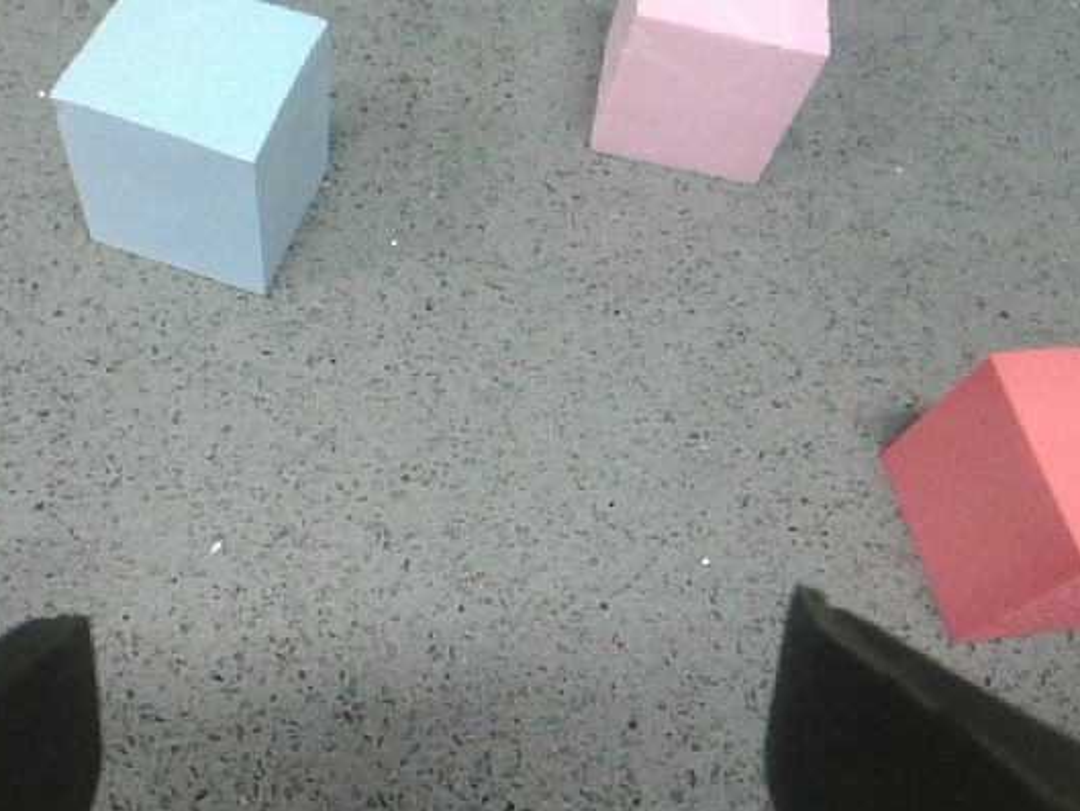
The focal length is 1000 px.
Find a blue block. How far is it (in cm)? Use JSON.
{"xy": [190, 101], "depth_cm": 27.8}
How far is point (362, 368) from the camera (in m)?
0.314
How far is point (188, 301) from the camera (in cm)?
31.9
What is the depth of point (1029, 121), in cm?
40.0
